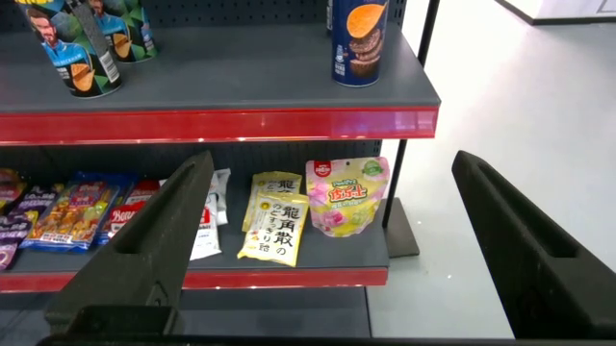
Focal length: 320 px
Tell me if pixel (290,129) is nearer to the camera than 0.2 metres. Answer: nope
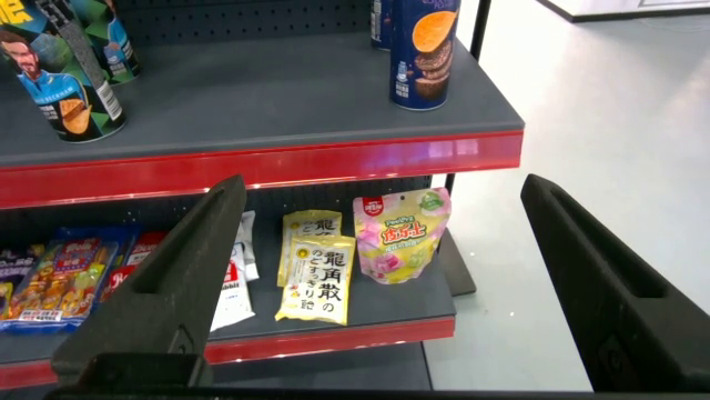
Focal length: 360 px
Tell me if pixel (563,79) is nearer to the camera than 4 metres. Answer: yep
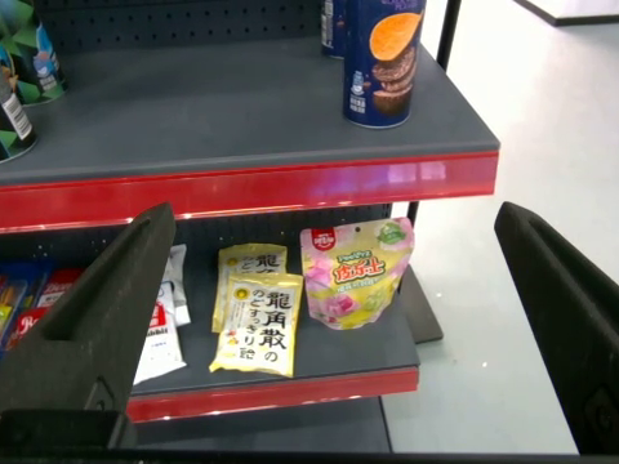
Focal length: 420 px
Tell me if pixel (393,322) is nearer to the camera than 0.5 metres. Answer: nope
